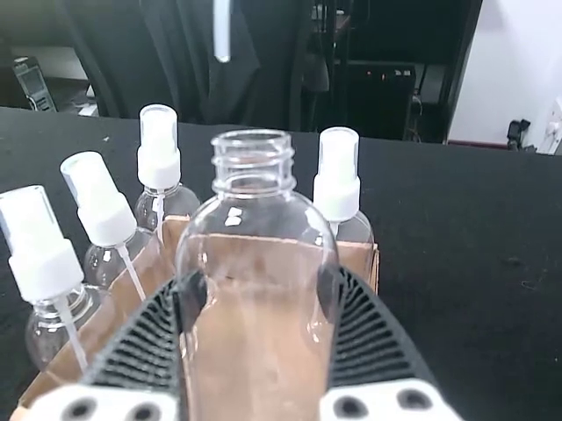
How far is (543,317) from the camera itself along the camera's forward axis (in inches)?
10.27

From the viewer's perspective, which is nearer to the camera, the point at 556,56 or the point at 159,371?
the point at 159,371

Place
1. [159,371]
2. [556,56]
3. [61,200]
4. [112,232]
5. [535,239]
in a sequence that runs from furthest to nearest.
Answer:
[556,56]
[61,200]
[535,239]
[112,232]
[159,371]

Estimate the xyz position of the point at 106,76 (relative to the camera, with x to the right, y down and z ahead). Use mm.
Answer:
(-346, -266, 822)

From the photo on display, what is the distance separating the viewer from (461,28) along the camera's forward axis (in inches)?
67.42

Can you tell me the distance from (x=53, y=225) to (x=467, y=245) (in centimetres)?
29.4

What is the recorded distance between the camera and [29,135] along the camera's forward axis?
1.752ft

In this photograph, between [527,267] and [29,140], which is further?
[29,140]

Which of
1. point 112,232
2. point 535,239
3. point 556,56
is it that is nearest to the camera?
point 112,232

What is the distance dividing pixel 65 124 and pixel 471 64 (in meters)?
1.770

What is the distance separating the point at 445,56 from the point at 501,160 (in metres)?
1.618

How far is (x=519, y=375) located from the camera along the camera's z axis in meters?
0.231

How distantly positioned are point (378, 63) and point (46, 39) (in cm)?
182.9

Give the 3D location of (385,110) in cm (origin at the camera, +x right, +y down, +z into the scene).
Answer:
(52.7, -45.6, 190.9)

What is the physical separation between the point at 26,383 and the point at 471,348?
283 mm

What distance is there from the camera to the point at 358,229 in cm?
19.6

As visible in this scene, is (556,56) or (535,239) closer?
(535,239)

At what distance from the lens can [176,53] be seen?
2.209 feet

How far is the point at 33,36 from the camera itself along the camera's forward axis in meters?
2.234

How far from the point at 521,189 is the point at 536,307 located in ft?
0.483

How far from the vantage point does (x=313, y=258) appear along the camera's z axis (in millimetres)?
109

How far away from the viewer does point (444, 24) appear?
1.702 metres

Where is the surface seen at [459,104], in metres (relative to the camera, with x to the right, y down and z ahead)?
(0.874, -0.482, 1.901)
